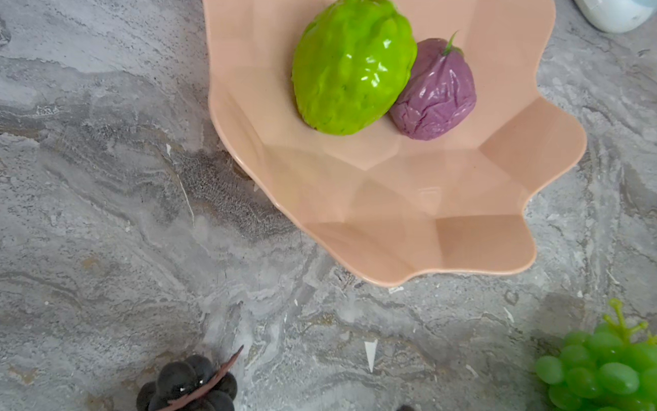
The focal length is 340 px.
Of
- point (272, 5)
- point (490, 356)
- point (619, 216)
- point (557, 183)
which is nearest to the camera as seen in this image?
point (272, 5)

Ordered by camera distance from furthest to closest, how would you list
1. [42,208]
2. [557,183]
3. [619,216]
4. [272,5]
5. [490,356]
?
[619,216] → [557,183] → [490,356] → [272,5] → [42,208]

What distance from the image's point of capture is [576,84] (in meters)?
0.40

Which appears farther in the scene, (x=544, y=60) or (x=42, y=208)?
(x=544, y=60)

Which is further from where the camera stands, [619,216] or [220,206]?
[619,216]

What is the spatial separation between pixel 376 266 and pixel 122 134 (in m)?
0.17

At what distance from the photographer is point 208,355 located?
7.41 inches

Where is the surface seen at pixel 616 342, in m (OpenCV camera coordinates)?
(0.190, 0.088, 0.270)

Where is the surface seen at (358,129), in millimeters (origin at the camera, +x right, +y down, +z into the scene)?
(17, -46, 236)

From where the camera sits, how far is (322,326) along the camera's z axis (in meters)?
0.22

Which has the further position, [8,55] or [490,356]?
[490,356]

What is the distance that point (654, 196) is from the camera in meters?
0.41

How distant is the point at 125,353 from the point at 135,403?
2.6cm

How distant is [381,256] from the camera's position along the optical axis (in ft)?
0.63

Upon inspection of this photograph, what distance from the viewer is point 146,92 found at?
0.681 ft

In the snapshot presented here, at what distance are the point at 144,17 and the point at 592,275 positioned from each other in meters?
0.41

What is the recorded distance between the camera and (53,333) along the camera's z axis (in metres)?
0.15

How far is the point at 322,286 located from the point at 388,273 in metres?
0.07

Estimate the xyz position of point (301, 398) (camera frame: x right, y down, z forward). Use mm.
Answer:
(-17, 113, 207)

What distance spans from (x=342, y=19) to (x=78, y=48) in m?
0.16

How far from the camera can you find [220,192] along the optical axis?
21.4 centimetres

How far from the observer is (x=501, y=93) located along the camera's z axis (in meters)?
0.29

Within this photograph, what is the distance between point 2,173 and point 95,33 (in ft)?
0.33
